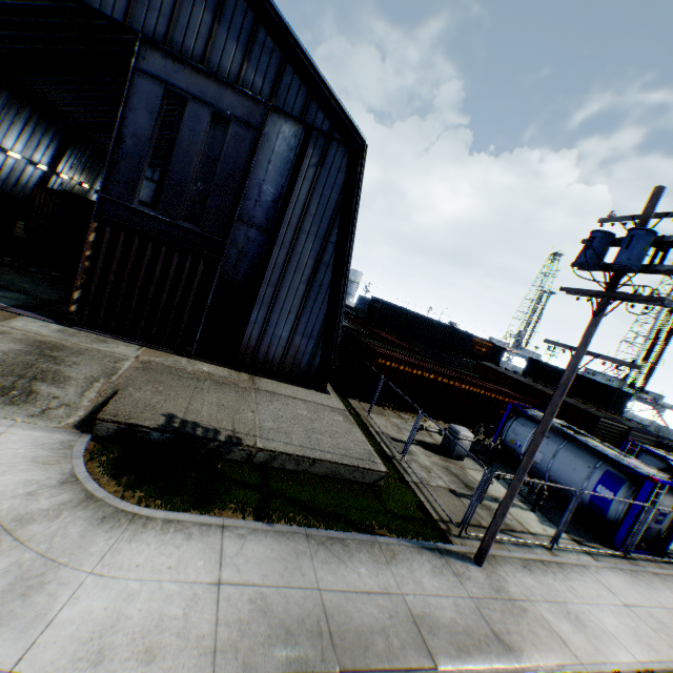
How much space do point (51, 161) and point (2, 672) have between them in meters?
46.3

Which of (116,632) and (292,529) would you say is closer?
(116,632)

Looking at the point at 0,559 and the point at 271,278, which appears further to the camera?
the point at 271,278

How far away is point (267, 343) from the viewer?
49.8 feet

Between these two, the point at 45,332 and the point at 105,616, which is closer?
the point at 105,616

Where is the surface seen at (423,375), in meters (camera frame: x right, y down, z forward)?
(5.02, 2.28, 19.48)

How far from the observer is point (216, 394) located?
11.7 meters

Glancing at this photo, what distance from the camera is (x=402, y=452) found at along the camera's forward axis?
13.2 metres

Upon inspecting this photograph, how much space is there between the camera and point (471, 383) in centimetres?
2048

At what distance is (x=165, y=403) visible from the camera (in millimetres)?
9875

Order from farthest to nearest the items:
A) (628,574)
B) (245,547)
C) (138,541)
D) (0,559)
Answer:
(628,574)
(245,547)
(138,541)
(0,559)

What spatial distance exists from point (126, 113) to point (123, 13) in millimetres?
3067

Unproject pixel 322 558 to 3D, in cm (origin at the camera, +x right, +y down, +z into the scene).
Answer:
(-30, 467, 707)

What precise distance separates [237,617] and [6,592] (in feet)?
10.3

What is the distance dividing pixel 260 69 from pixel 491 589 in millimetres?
17997

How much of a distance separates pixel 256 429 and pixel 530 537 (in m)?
9.64

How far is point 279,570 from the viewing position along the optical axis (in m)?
6.42

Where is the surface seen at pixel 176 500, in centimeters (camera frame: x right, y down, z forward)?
(-344, 351, 722)

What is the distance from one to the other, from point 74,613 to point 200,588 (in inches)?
66.3

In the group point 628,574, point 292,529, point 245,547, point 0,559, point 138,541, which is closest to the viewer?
point 0,559

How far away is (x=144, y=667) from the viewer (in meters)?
4.32

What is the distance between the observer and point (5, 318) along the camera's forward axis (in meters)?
11.5

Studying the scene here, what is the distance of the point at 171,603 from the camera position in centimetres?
518
